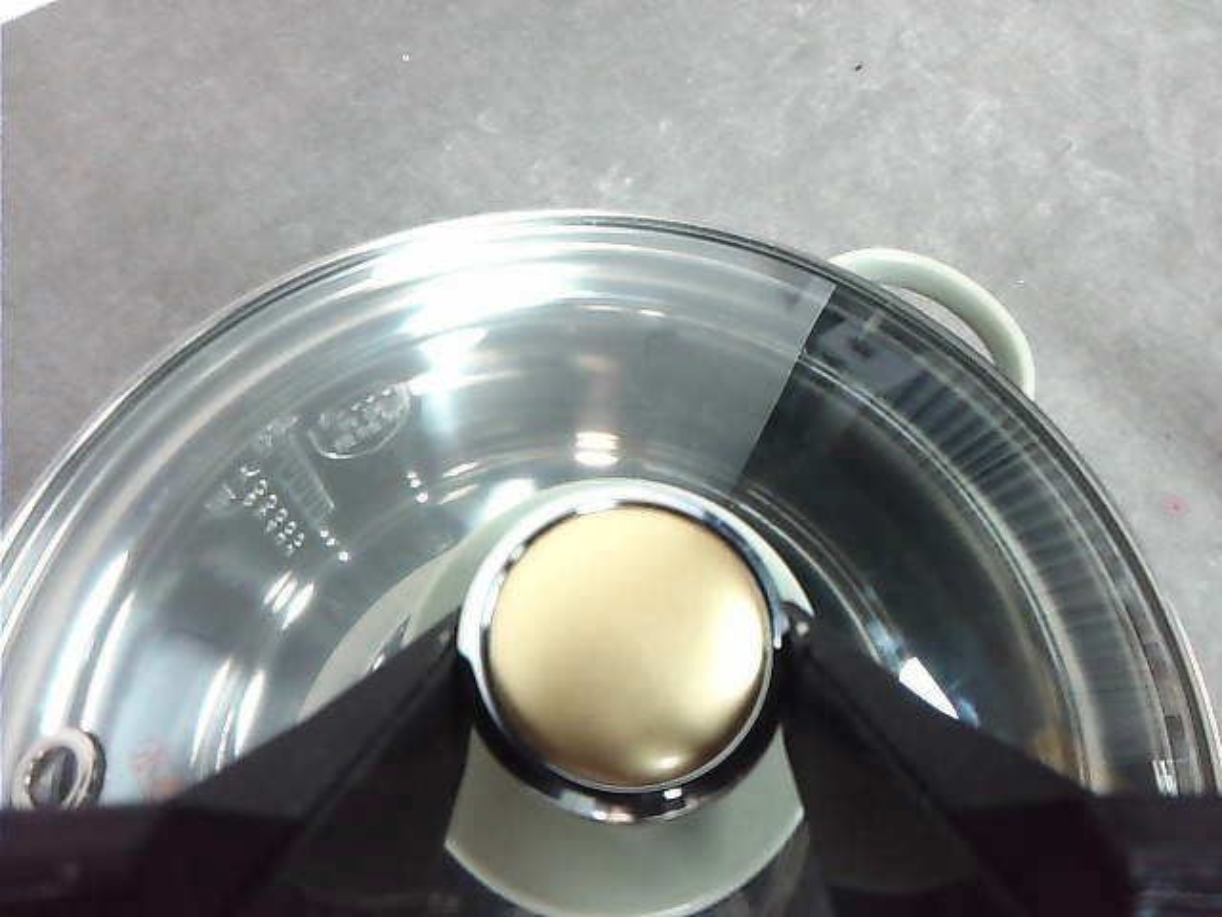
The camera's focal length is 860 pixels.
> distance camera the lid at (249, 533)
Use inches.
about 8.1 in
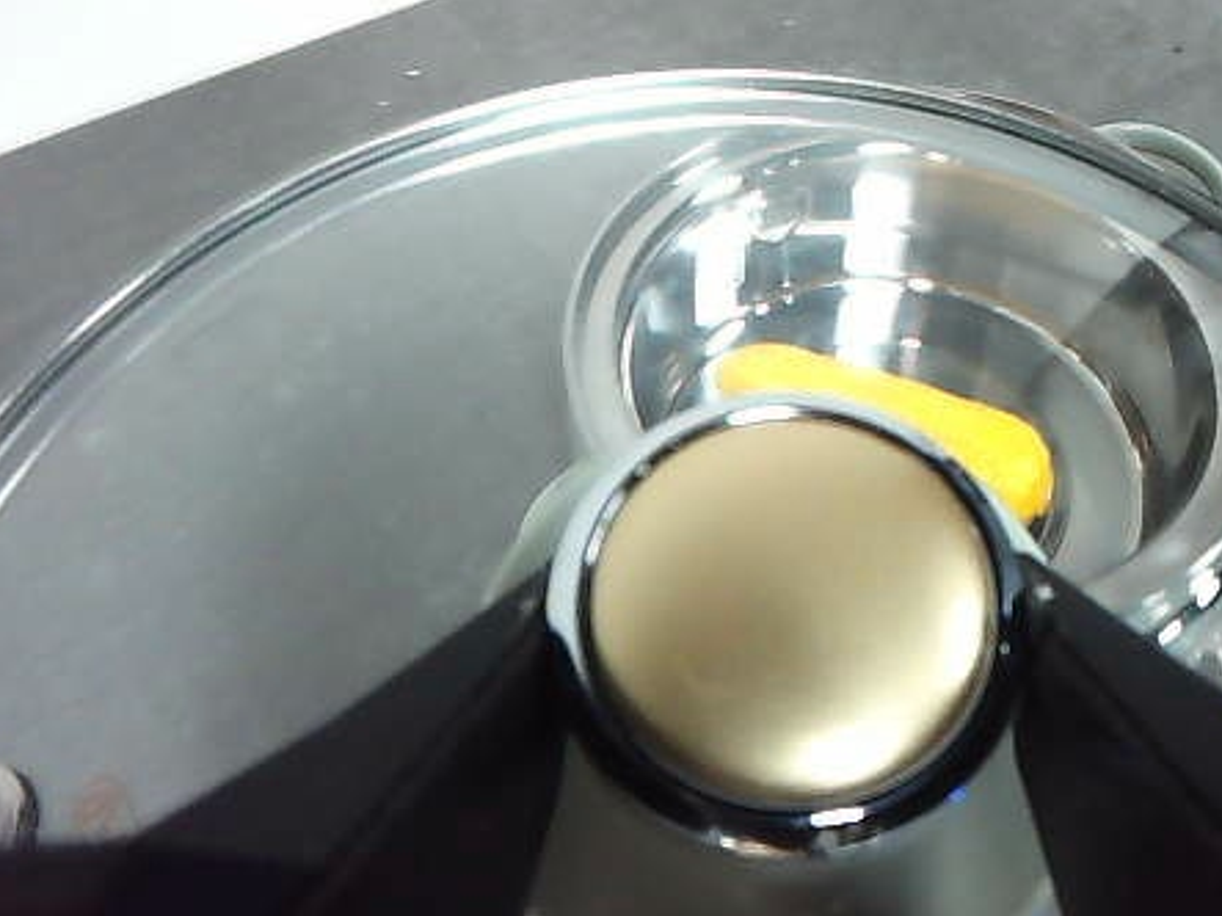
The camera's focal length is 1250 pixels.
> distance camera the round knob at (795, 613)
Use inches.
about 4.1 in
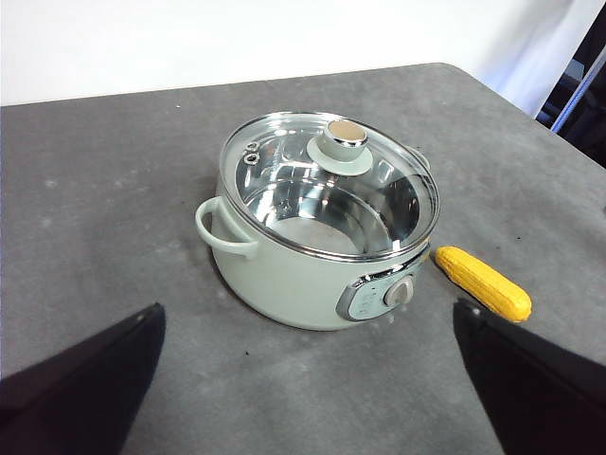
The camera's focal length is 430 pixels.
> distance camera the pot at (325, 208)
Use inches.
about 22.7 in
